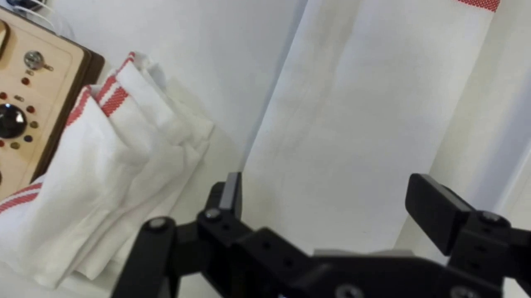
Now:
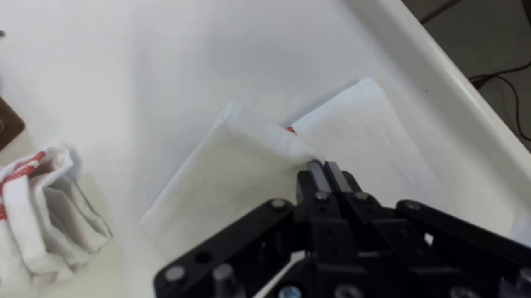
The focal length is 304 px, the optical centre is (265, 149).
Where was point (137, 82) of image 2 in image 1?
out of view
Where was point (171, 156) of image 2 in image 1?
[238, 33]
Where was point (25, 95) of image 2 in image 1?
[97, 34]
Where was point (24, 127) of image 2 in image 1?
[104, 60]
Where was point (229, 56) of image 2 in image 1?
out of view
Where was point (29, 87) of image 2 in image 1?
[98, 26]
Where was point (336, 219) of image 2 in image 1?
on the gripper
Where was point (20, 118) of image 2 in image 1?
[102, 56]
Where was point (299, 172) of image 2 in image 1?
moved
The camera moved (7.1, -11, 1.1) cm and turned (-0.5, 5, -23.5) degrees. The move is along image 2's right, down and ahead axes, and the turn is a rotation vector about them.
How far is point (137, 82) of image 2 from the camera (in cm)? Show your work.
Match in image 1: out of view, so can't triangulate
Estimated depth ≈ 23.4 cm
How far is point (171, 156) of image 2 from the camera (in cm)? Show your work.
Match in image 1: (238, 33)
Lens distortion: small
Without the rotation = (238, 33) rotated by (0.5, -5, 23.5) degrees = (261, 23)
Disparity in y = 23 − 156 = -133 px
Pixels from centre = 23 − 149 = -126 px
Depth = (focal length × move down − pixels from centre × move ahead) ÷ disparity = (304 × (-11) − (-126) × 1.1) ÷ (-133) = (-3344 − (-138.6)) ÷ (-133) = -3205.4 ÷ (-133) = 24.1 cm
